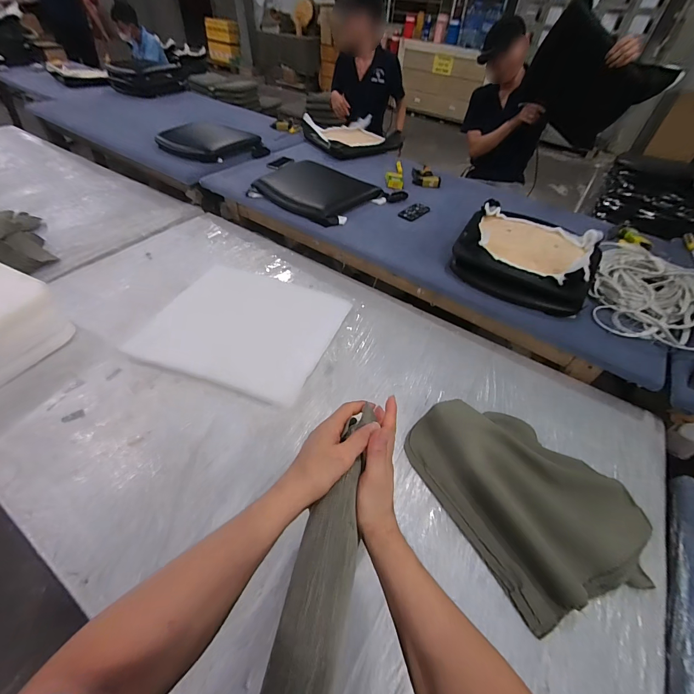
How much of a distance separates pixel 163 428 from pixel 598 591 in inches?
42.31

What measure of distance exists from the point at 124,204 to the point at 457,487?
1.97 metres

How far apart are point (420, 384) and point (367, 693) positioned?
0.70 m

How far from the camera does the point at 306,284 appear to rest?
1337mm

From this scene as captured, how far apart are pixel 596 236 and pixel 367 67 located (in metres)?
1.78

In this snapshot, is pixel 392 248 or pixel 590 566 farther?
pixel 392 248

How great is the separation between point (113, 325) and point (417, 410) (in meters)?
1.03

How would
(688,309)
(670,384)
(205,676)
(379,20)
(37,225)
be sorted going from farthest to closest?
1. (379,20)
2. (37,225)
3. (688,309)
4. (670,384)
5. (205,676)

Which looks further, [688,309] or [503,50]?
[503,50]

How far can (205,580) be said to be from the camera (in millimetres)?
313

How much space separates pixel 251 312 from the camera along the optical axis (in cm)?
116.4

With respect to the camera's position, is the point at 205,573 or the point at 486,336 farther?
the point at 486,336

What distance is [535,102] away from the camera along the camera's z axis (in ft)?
5.05

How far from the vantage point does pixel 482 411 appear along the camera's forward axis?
38.20 inches

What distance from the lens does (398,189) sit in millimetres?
1637

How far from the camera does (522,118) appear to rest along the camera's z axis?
1.63 meters

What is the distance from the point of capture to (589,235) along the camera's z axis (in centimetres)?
114.9

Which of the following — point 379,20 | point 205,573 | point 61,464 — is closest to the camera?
point 205,573

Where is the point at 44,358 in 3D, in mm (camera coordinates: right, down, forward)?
(-918, 36, 1009)

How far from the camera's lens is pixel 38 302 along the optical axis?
1.01 metres

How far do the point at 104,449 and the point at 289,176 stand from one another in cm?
138.1

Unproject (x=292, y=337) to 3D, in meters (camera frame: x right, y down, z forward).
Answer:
(-0.180, -0.030, 1.098)

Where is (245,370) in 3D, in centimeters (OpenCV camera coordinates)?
(-31.4, 7.2, 102.5)
